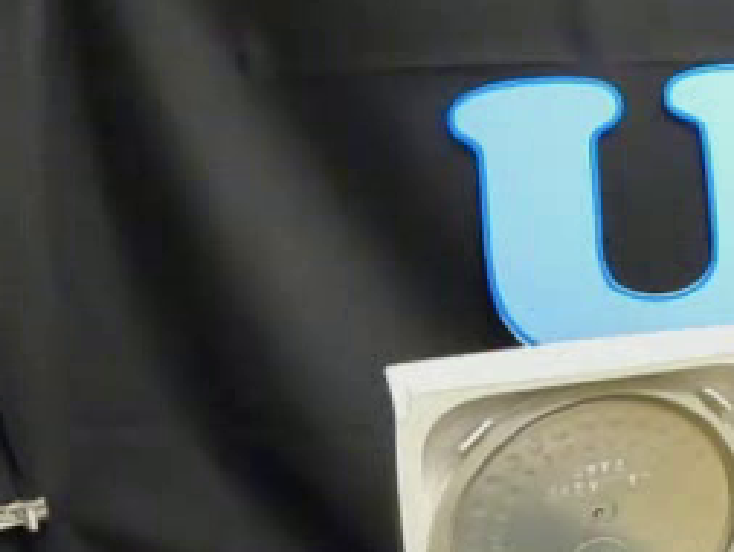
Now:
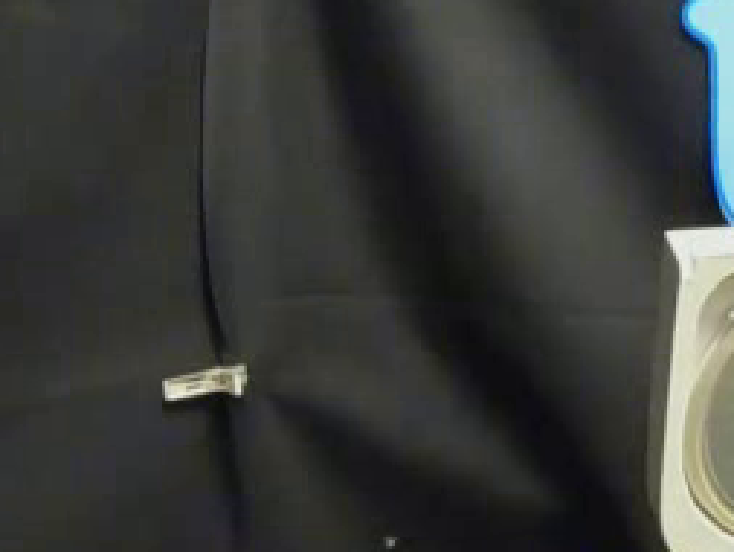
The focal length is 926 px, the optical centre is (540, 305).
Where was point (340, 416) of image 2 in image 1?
[146, 545]
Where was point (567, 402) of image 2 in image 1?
[363, 523]
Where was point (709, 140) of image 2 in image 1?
[483, 248]
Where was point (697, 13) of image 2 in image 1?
[464, 116]
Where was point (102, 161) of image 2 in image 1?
out of view
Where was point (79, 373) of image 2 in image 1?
out of view
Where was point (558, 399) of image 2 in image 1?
[354, 520]
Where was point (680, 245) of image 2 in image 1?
[399, 383]
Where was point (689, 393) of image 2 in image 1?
[426, 528]
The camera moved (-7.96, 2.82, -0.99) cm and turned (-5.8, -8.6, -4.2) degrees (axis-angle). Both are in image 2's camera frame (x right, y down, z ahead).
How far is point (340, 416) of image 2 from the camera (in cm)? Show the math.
Same point in image 1: (146, 545)
Lens distortion: too large to triangulate
Estimated depth ~ 98.4 cm
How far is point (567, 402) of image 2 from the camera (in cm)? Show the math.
Same point in image 1: (363, 523)
Lens distortion: too large to triangulate
Estimated depth ~ 93.2 cm
